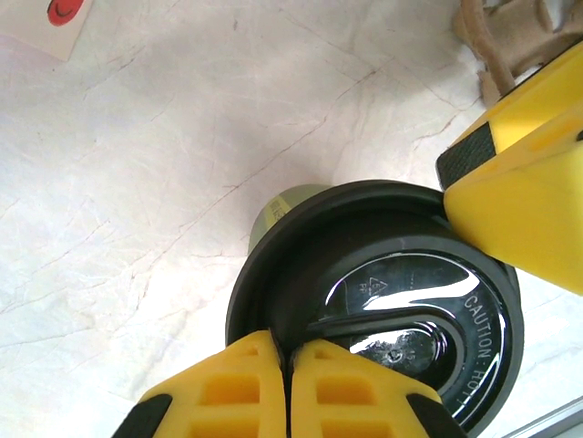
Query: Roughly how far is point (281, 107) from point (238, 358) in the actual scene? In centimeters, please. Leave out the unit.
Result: 14.3
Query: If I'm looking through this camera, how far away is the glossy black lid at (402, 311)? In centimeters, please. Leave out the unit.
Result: 8.8
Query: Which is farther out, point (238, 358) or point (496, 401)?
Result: point (496, 401)
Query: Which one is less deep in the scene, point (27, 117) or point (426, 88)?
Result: point (27, 117)
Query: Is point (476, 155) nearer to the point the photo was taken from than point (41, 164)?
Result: yep
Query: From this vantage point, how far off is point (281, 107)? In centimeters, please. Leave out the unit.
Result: 18.9
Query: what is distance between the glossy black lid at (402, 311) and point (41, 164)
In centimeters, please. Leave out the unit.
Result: 18.2
